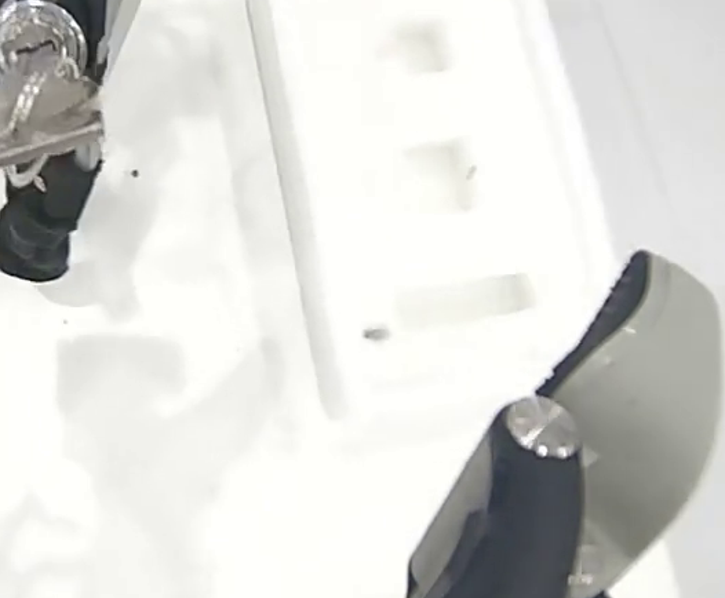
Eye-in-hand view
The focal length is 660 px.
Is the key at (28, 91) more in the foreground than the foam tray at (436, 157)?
Yes

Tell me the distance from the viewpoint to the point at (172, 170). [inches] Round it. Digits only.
17

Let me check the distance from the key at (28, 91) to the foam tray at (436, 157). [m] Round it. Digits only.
0.36

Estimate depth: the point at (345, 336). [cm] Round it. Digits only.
41

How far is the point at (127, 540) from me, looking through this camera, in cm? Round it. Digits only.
39

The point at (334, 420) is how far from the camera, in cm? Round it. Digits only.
45

